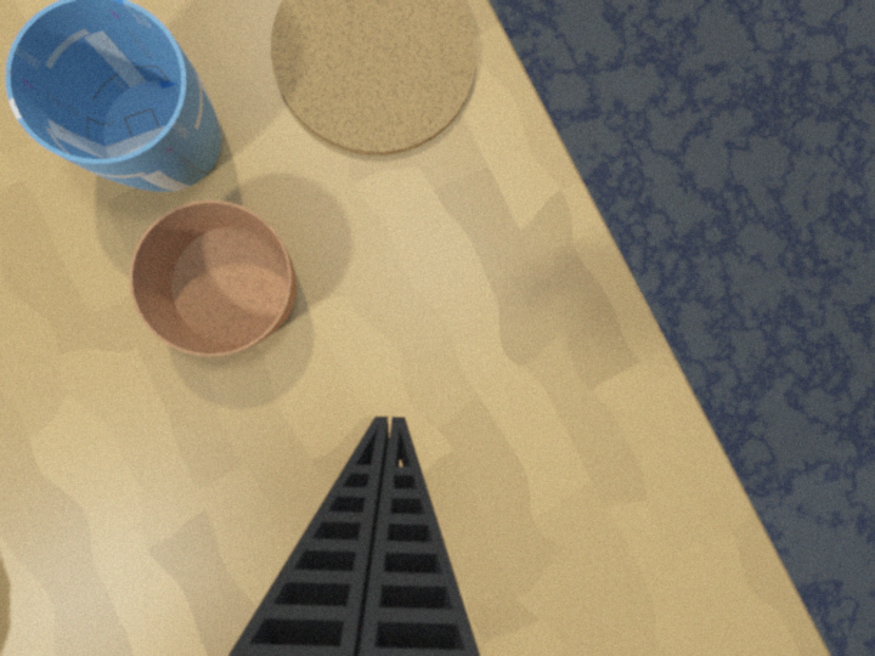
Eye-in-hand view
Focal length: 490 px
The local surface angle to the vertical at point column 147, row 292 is 6°.
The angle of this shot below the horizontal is 85°.
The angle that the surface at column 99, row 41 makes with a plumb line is 4°.
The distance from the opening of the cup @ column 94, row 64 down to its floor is 4.3 cm.
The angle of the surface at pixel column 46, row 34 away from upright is 1°.
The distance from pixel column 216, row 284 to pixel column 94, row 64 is 9.0 cm.
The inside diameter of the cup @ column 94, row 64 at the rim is 5.2 cm.
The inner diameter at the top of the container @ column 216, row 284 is 5.4 cm.
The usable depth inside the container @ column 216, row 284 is 2.4 cm.
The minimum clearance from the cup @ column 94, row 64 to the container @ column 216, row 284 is 1.3 cm.
